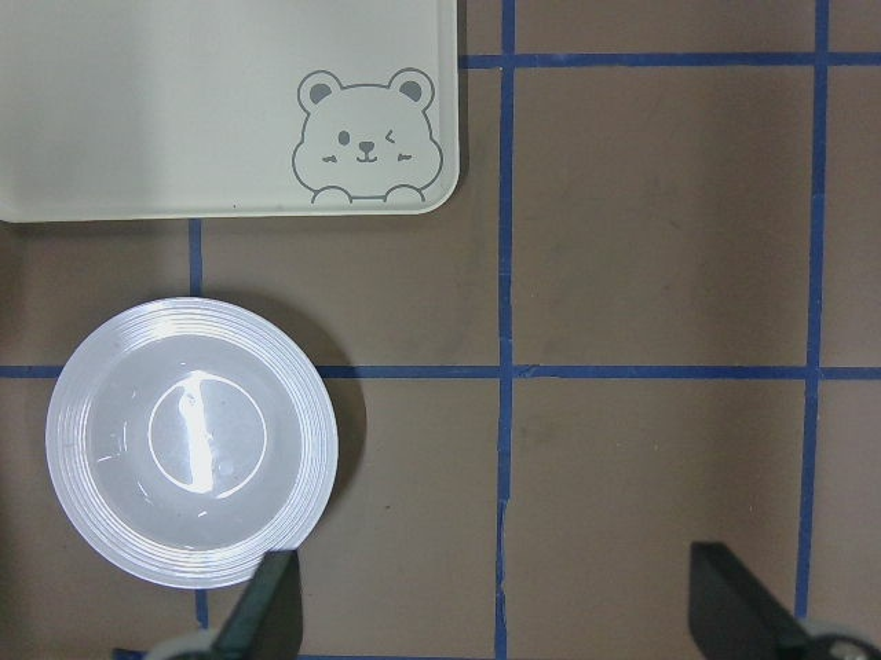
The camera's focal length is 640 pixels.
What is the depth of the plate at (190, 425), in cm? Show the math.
Actual span ~ 22.2 cm
Edge pixels: (70, 520), (309, 363)
Span in pixels = sqrt((309 - 70)**2 + (520 - 363)**2) = 286 px
Depth = focal length * actual span / span in pixels = 640 * 22.2 / 286 = 49.7 cm
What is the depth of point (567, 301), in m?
0.497
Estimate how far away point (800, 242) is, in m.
0.488
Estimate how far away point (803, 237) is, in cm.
48.7
